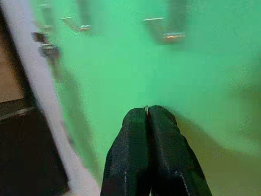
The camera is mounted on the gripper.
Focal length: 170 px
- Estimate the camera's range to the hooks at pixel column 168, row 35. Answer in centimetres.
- 8 cm.
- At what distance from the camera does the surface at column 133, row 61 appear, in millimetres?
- 109 mm.
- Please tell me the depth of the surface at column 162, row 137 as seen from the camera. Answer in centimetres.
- 7 cm.
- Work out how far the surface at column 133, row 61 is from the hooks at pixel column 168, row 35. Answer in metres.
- 0.03 m.
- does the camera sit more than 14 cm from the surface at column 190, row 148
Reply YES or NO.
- NO.
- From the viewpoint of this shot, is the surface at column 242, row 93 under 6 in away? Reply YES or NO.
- YES.
